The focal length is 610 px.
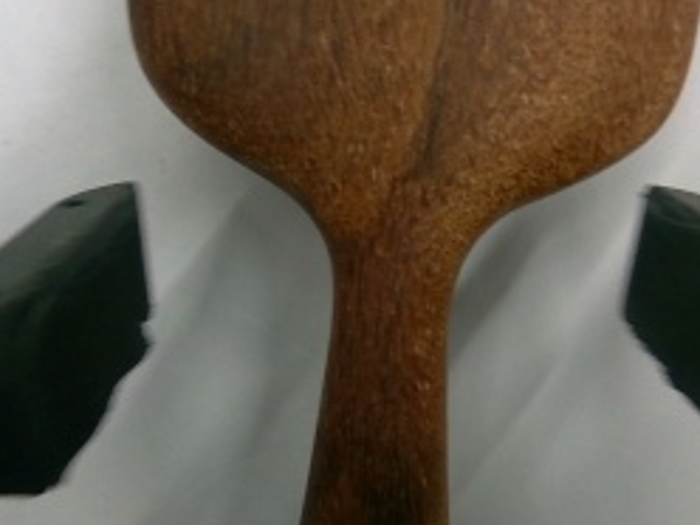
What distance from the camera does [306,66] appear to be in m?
0.081

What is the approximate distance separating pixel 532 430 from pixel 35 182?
105mm

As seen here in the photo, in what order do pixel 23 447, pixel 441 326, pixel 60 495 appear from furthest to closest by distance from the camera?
pixel 60 495, pixel 441 326, pixel 23 447

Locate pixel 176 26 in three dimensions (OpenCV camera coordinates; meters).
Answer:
(-0.023, -0.032, 0.081)

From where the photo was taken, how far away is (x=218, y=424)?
0.114m

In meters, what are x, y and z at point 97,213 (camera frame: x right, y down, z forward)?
(-0.035, -0.007, 0.084)

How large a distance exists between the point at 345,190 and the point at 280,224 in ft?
0.111

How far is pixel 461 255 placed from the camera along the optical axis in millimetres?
88

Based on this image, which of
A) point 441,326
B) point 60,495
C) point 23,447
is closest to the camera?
point 23,447

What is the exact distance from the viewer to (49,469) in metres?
0.066

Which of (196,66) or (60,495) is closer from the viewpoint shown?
(196,66)

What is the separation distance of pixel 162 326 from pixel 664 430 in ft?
0.319

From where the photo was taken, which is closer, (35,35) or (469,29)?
(469,29)

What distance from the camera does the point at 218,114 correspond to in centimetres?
8.3

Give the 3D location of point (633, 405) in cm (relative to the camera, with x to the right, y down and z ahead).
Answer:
(5.4, 2.7, 11.8)

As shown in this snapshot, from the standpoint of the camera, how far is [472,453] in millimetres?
116

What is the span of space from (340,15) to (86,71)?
6.1 centimetres

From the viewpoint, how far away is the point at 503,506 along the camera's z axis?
0.116m

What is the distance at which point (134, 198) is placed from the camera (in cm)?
8.9

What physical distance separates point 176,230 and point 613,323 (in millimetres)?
85

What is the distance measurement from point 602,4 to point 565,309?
5.8cm

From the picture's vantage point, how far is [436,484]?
3.61 inches
